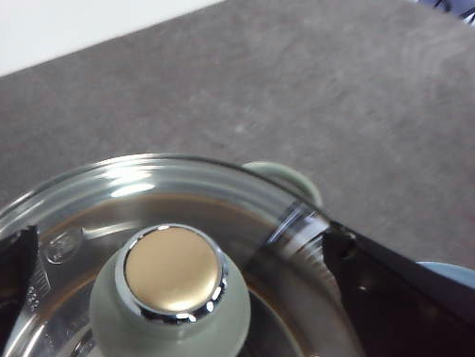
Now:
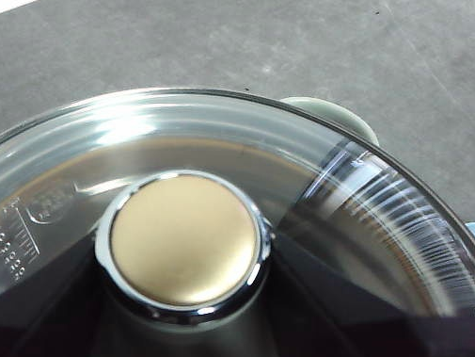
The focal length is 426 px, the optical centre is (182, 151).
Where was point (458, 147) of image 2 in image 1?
[398, 198]
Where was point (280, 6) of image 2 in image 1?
[251, 73]
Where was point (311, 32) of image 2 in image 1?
[277, 97]
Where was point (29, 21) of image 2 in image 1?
[31, 83]
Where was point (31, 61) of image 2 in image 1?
[34, 119]
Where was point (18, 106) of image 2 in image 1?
[22, 160]
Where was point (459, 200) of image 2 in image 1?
[398, 242]
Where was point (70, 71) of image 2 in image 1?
[68, 128]
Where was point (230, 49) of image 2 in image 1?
[208, 111]
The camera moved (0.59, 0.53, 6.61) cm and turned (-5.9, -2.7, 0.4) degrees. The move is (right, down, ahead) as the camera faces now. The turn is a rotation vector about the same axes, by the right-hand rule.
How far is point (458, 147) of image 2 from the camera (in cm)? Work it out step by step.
Match in image 1: (398, 198)
Lens distortion: small
With the camera's turn undone = (398, 198) rotated by (5.9, 2.7, -0.4) degrees = (423, 153)
Parallax in x = 423 − 458 = -35 px
Pixels from centre = 423 − 182 = 241 px
Depth = (focal length × move right − pixels from centre × move ahead) / parallax = (426 × 0.59 − 241 × 6.61) / (-35) = (251.34 − 1593.01) / (-35) = -1341.67 / (-35) = 38.3 cm
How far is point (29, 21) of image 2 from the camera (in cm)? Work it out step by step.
Match in image 1: (31, 83)
Lens distortion: small
With the camera's turn undone = (31, 83) rotated by (5.9, 2.7, -0.4) degrees = (50, 40)
Parallax in x = 50 − 29 = 21 px
Pixels from centre = 50 − 182 = -132 px
Depth = (focal length × move right − pixels from centre × move ahead) / parallax = (426 × 0.59 − (-132) × 6.61) / 21 = (251.34 − (-872.52)) / 21 = 1123.86 / 21 = 53.5 cm
